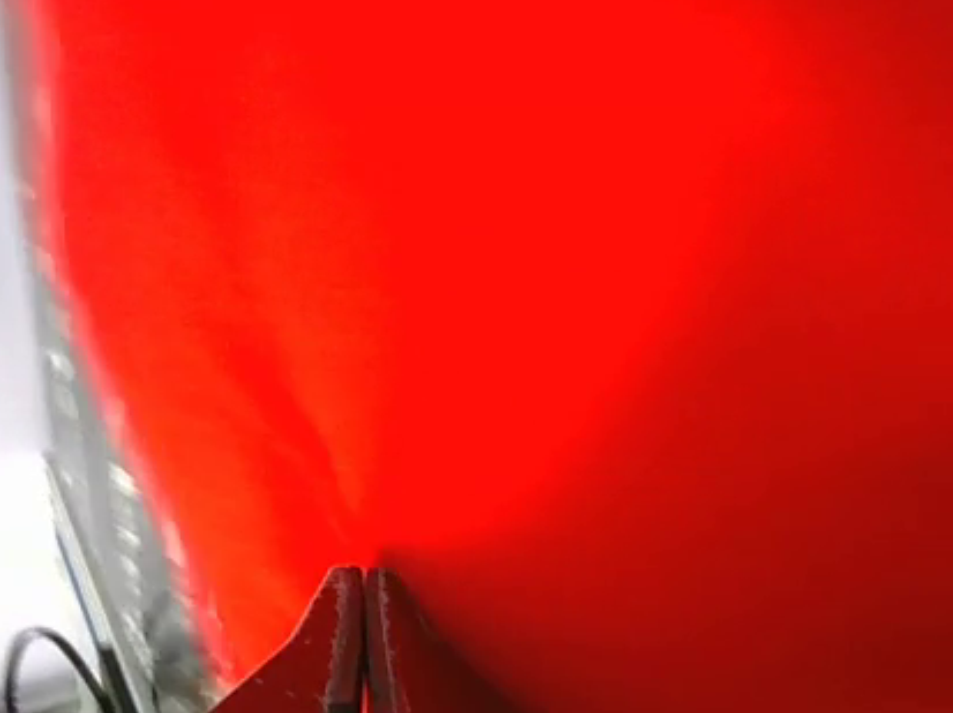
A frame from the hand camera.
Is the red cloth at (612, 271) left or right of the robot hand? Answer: right
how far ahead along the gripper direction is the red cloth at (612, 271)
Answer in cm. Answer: I'd say 0.7 centimetres.
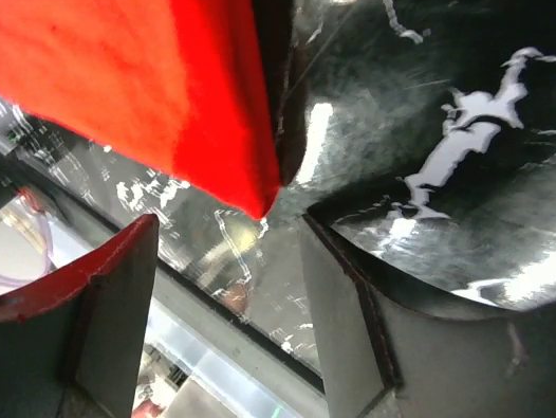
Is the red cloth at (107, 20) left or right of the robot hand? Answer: left
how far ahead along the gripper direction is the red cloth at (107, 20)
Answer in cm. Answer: I'd say 2.9 centimetres.
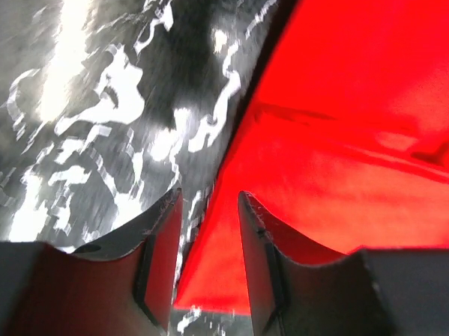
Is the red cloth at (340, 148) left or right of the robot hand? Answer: right
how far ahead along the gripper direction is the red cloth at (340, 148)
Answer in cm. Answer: I'd say 3.9 centimetres.
